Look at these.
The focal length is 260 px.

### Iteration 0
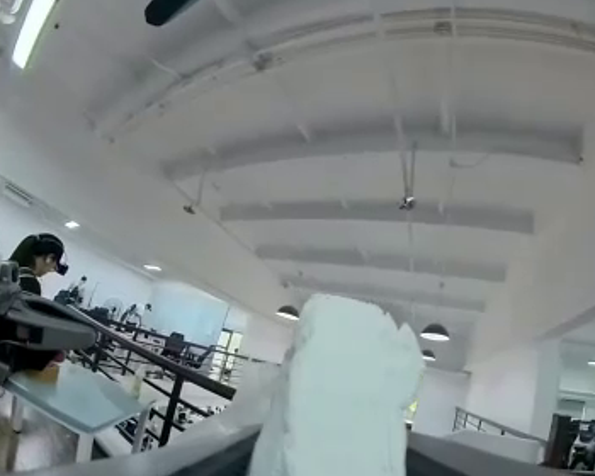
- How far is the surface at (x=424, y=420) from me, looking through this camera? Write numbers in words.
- Five hundred thirty-nine centimetres.
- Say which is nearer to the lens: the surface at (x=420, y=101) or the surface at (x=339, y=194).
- The surface at (x=420, y=101).
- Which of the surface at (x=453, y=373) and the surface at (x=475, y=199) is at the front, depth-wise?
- The surface at (x=475, y=199).
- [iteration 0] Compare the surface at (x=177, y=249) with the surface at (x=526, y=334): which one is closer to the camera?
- The surface at (x=526, y=334).

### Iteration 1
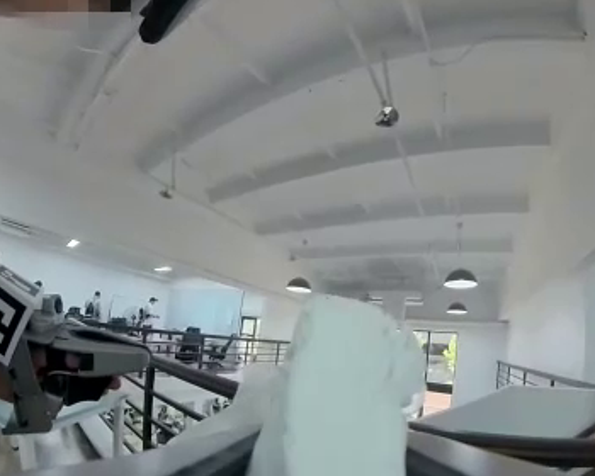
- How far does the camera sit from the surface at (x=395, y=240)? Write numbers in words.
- Five hundred thirty-eight centimetres.
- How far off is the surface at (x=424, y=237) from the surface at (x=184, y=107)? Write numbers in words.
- Four hundred seventy centimetres.
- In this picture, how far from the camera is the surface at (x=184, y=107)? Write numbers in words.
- Two hundred ninety-one centimetres.

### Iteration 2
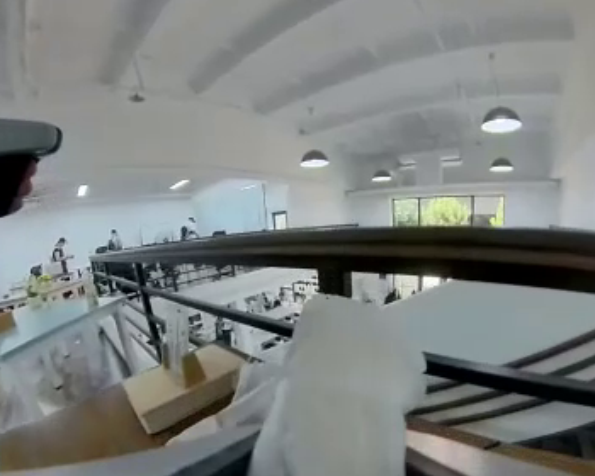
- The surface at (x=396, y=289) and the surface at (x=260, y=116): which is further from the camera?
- The surface at (x=396, y=289).
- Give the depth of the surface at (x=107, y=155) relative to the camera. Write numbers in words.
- Three hundred eighty-nine centimetres.
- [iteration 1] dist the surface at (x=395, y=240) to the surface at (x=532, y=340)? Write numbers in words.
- Three hundred thirty-five centimetres.
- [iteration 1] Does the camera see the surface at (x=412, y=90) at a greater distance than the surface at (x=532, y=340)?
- No.
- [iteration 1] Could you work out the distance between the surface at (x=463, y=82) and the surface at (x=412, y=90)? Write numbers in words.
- Fifty centimetres.
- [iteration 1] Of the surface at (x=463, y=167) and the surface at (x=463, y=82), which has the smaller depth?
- The surface at (x=463, y=82).
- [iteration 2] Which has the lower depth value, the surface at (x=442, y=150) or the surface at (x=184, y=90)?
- The surface at (x=184, y=90).
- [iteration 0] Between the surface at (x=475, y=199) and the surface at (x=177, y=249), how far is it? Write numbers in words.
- Five hundred twenty-seven centimetres.
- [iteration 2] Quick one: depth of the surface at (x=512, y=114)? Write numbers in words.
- Two hundred thirty-seven centimetres.
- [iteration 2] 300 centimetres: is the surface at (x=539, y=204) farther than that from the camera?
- Yes.
